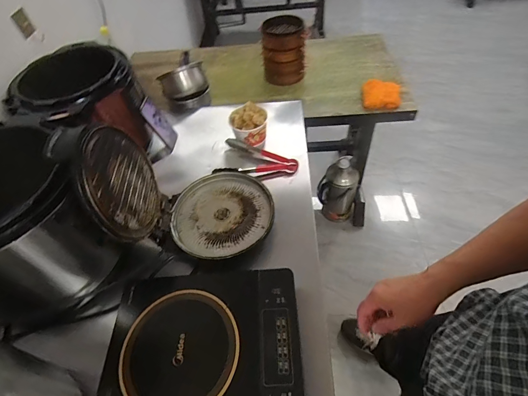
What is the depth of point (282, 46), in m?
1.21
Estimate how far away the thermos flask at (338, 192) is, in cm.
161.5
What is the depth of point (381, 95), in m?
1.17
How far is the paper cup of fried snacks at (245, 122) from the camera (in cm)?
96.1
